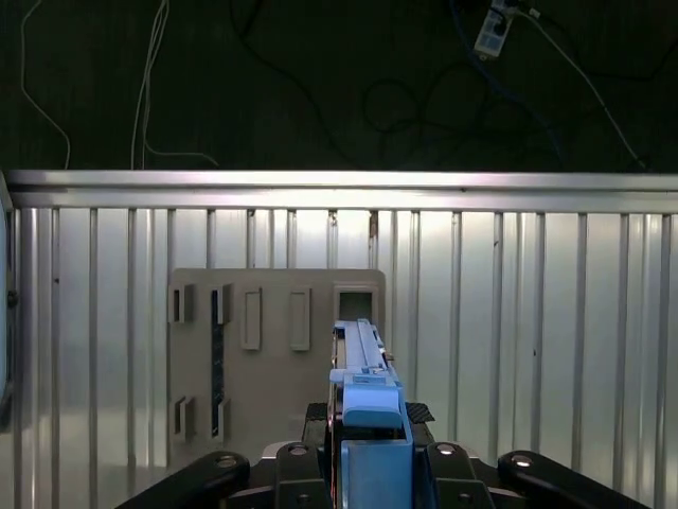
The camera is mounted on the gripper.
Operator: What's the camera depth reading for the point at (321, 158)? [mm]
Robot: 1233 mm
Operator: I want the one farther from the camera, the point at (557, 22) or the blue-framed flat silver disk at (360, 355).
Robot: The point at (557, 22)
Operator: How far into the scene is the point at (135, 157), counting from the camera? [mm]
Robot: 1260 mm
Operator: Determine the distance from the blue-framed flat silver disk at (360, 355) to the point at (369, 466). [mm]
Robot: 70 mm
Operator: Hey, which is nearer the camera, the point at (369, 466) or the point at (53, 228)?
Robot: The point at (369, 466)
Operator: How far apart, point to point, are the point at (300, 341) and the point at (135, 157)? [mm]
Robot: 1111 mm
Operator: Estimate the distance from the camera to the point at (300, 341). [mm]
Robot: 393 mm
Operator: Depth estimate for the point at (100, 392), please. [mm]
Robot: 419 mm
